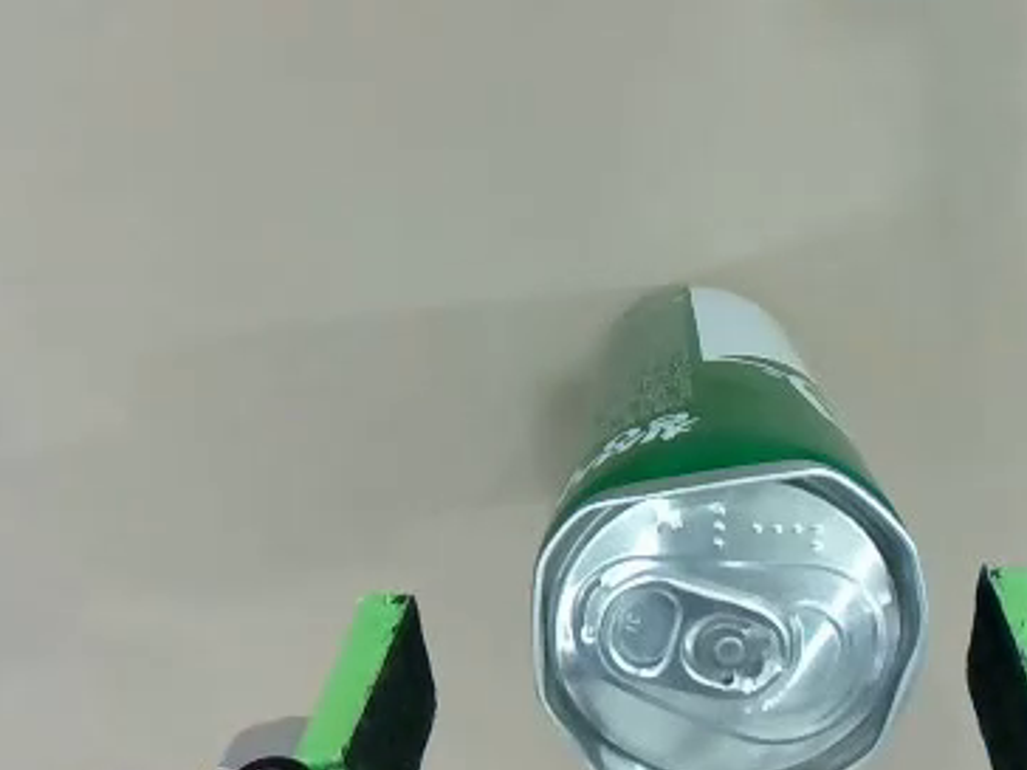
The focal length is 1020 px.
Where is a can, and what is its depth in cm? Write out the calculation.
Position in the image: (726, 565)
Edges: (561, 505), (923, 624)
Size in pixels = sqrt((923 - 561)**2 + (624 - 505)**2) = 381 px
Physical size ~ 4.8 cm
Distance from the camera = focal length * physical size / size in pixels = 1020 * 4.8 / 381 = 12.9 cm
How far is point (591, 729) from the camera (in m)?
0.12
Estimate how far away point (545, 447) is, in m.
0.25
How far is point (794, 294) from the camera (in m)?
0.24
